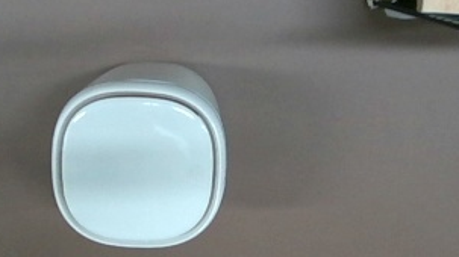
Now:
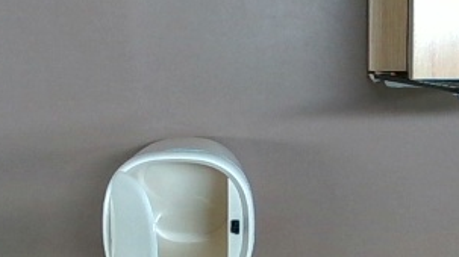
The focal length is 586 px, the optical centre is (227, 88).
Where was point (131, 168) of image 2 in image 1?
[87, 99]
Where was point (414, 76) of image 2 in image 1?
[424, 8]
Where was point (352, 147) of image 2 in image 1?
[341, 81]
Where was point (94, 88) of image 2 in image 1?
[50, 0]
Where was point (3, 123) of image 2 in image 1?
out of view
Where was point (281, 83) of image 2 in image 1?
[265, 5]
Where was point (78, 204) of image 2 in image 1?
[31, 131]
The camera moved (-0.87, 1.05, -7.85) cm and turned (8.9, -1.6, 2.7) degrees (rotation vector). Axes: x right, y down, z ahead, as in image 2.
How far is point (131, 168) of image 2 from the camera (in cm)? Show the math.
Match in image 1: (87, 99)
Lens distortion: small
Without the rotation = (87, 99) rotated by (-8.9, 1.6, -2.7) degrees = (105, 197)
Parallax in y = 197 − 168 = 29 px
Pixels from centre = 197 − 88 = 109 px
Depth = (focal length × move down − pixels from centre × move ahead) ÷ parallax = (586 × 1.05 − 109 × (-7.85)) ÷ 29 = (615.3 − (-855.65)) ÷ 29 = 1470.95 ÷ 29 = 50.7 cm
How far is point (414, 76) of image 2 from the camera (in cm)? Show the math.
Match in image 1: (424, 8)
Lens distortion: small
Without the rotation = (424, 8) rotated by (-8.9, 1.6, -2.7) degrees = (438, 90)
Parallax in x = 438 − 414 = 24 px
Pixels from centre = 438 − 227 = 211 px
Depth = (focal length × move right − pixels from centre × move ahead) ÷ parallax = (586 × (-0.87) − 211 × (-7.85)) ÷ 24 = (-509.82 − (-1656.35)) ÷ 24 = 1146.53 ÷ 24 = 47.8 cm
